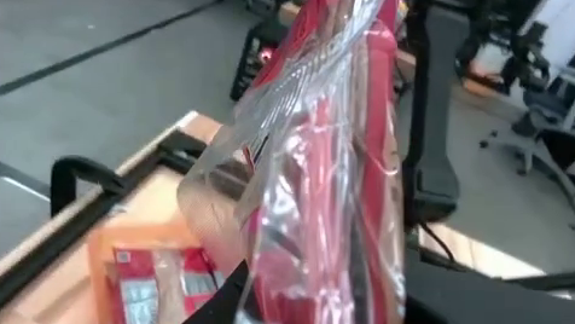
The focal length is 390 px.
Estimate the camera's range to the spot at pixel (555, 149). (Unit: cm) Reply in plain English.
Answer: The spot at pixel (555, 149) sits 352 cm from the camera.
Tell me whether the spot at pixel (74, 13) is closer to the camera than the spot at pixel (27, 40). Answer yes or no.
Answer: No.
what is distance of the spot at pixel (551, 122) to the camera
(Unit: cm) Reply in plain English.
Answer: By my estimate, the spot at pixel (551, 122) is 344 cm from the camera.
